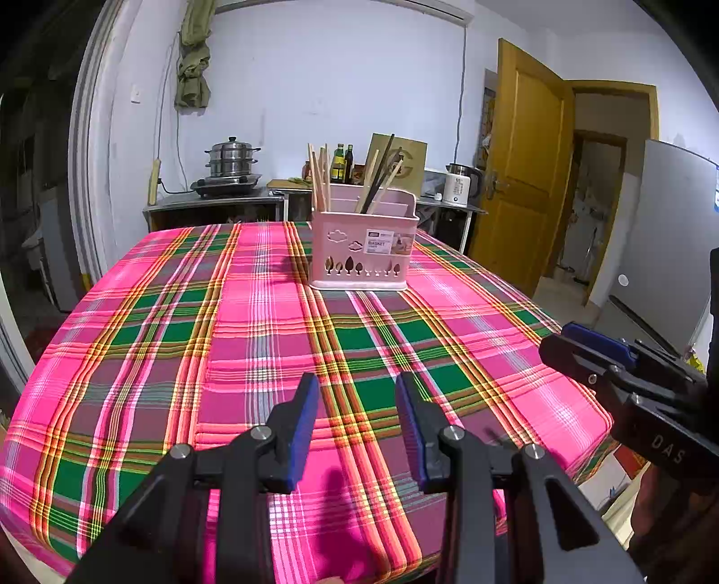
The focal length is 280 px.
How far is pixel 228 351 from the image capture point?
0.824 ft

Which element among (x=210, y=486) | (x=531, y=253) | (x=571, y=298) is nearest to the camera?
(x=210, y=486)

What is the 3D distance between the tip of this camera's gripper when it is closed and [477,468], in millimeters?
79

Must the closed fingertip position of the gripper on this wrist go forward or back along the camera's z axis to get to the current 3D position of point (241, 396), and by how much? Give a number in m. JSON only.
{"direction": "forward", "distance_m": 0.077}

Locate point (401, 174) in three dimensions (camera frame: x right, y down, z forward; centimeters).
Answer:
(22.6, -66.4, 123.7)

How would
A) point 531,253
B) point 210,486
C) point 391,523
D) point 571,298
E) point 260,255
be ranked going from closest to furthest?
point 210,486
point 391,523
point 260,255
point 531,253
point 571,298

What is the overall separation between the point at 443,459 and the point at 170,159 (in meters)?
1.74

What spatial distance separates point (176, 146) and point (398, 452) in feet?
5.88

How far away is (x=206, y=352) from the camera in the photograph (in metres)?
0.24

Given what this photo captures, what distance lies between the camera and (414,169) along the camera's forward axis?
1232 mm

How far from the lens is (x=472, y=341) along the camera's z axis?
1.022ft

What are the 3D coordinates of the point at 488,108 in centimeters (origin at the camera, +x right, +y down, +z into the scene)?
(96.2, -144.0, 142.9)

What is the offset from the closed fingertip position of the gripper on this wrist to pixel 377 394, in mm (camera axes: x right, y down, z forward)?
(19, 39, 99)

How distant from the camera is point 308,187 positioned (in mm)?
1197

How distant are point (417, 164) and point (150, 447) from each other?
143.1cm

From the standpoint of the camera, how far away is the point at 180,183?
1.33 meters

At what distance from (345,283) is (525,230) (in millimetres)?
1812

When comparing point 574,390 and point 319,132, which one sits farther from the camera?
point 319,132

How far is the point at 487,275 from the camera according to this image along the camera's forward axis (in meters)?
0.51

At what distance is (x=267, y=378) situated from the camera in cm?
23.0

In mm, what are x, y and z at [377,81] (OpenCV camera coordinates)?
(139, -1430, 1299)

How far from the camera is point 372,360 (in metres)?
0.27

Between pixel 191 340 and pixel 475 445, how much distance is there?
0.917 ft

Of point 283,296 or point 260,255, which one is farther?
point 260,255

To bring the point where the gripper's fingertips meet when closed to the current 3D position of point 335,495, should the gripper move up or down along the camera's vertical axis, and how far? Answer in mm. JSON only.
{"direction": "down", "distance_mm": 84}

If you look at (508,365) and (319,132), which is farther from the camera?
(319,132)

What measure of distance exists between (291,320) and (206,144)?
1.66 m
